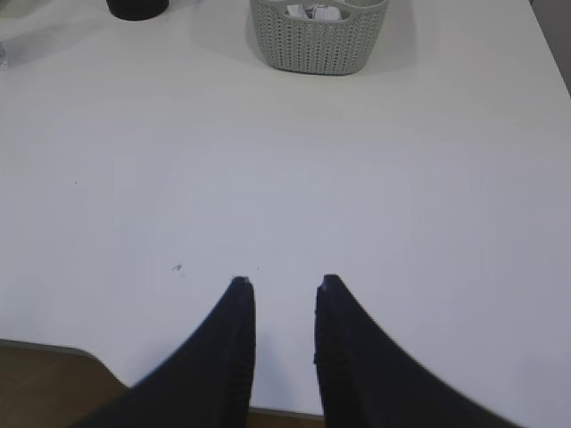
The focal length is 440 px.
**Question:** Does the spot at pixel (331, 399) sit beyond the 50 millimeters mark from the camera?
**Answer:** Yes.

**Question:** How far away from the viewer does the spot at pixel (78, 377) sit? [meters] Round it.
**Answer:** I'd say 0.31 meters.

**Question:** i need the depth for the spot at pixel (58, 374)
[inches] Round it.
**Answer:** Depth: 12 inches.

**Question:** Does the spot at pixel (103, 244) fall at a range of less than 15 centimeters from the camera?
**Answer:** No.

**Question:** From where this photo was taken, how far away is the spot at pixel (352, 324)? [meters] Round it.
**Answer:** It's 0.09 meters away.

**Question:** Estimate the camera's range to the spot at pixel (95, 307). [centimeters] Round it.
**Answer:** Roughly 34 centimeters.

